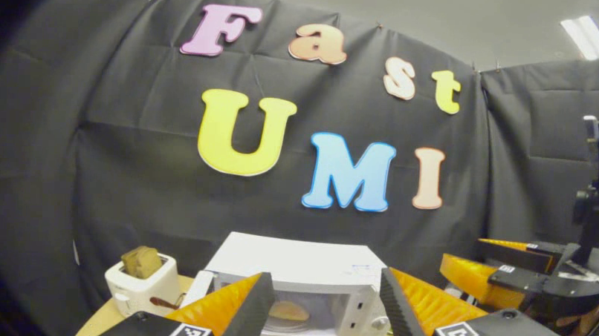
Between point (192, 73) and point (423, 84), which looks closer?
point (192, 73)

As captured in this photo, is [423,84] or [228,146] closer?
[228,146]

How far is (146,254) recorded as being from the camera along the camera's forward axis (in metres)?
0.481

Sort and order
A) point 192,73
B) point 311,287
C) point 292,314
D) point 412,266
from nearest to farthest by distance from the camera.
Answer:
point 311,287
point 292,314
point 192,73
point 412,266

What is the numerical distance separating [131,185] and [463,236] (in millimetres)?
1483

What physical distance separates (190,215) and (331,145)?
1.956 feet

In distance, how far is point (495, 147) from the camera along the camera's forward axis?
3.016 ft

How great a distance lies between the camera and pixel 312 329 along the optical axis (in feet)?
1.675

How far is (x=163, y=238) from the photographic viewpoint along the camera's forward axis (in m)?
0.728

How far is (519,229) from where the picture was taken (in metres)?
0.699

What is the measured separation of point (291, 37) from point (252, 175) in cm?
69.6

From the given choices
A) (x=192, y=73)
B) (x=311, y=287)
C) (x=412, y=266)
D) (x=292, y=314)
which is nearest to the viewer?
(x=311, y=287)

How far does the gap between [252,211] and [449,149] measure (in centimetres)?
95.6

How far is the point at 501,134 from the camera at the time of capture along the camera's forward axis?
2.955 feet

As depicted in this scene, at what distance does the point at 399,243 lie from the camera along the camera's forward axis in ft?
3.030

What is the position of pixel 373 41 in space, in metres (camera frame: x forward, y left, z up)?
(0.932, -0.329, 0.684)

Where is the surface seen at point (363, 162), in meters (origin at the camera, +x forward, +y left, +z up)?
(0.907, -0.249, 0.023)

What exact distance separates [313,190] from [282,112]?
351 mm

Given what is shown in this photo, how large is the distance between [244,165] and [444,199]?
91.5cm

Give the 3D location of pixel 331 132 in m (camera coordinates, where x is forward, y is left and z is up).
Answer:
(0.899, -0.120, 0.156)

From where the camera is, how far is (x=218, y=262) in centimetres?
45.1

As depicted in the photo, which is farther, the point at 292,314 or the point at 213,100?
the point at 213,100

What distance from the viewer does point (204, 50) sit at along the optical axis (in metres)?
0.813
